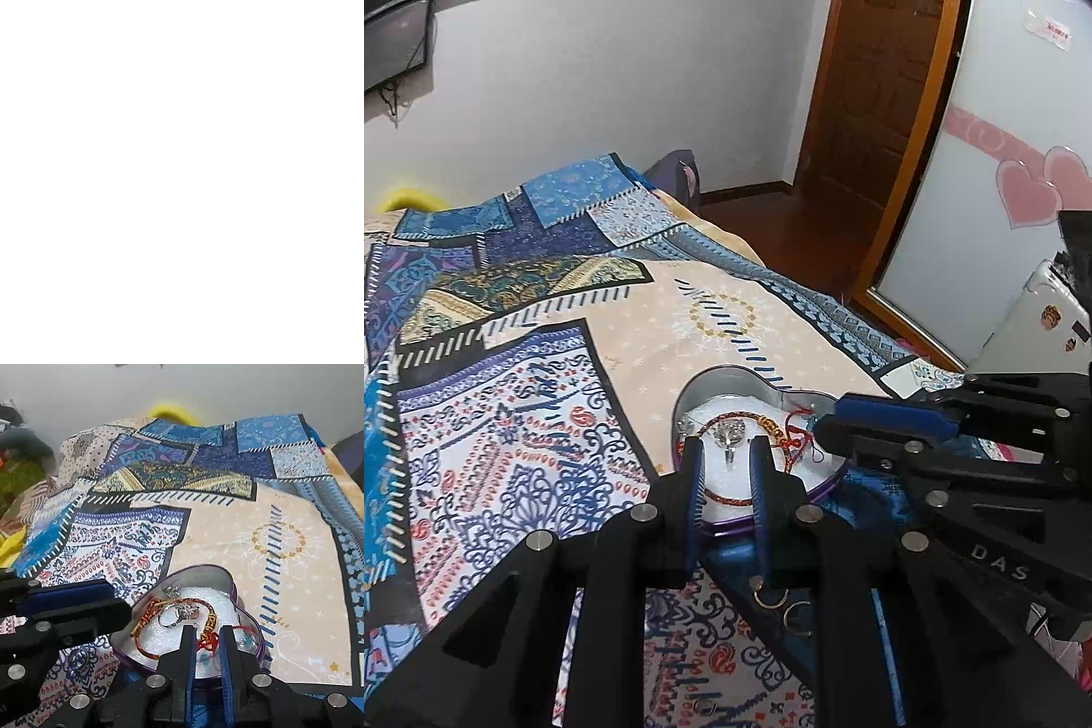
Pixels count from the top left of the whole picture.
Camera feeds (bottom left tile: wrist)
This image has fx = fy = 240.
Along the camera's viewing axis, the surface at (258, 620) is 171mm out.
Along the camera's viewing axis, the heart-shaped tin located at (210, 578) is 187mm out.
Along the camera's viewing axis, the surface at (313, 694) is 112mm out.
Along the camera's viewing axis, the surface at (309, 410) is 1088mm out.
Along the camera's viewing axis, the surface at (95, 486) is 355mm out.
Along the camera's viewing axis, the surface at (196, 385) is 1141mm out.
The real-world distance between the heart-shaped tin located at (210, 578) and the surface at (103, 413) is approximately 1523mm.
